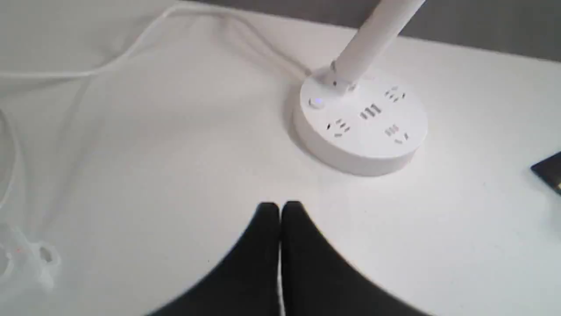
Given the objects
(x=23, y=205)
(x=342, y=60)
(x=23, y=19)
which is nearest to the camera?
(x=23, y=205)

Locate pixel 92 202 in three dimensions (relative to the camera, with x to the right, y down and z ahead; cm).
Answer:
(-16.0, 5.9, 34.7)

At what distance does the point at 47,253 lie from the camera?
31.3cm

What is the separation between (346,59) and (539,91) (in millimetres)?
320

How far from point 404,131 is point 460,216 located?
100 mm

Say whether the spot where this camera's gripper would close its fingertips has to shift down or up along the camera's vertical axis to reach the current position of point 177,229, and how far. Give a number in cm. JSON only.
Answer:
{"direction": "down", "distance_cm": 5.2}

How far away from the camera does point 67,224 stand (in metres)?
0.331

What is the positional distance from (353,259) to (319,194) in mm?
69

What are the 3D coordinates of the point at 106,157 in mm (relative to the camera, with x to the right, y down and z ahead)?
(-161, 22, 377)

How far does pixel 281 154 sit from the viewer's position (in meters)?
0.410

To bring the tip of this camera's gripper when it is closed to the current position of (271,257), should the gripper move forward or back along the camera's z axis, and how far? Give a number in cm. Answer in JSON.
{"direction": "back", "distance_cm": 3.8}

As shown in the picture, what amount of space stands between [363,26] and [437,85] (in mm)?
196

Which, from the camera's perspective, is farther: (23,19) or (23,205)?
(23,19)

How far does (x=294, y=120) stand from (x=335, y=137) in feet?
0.190

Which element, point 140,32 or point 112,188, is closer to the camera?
point 112,188

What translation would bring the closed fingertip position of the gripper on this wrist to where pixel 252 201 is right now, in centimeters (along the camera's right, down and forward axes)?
(-2.4, 3.3, 24.9)

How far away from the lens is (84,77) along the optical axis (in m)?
0.438

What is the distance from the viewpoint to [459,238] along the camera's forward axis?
37.8 cm

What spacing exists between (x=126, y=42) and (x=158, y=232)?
258 mm

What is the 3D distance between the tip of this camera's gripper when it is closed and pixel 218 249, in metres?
0.231

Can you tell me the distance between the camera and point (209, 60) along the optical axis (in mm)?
486

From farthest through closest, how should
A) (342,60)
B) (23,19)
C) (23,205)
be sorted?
(23,19) → (342,60) → (23,205)

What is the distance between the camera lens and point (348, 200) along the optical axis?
15.24 inches

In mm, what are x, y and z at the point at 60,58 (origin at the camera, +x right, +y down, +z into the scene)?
(-243, -86, 450)

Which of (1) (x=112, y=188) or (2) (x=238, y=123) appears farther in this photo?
(2) (x=238, y=123)

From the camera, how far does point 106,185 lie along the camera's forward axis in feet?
1.178

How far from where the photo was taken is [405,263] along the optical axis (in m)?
0.354
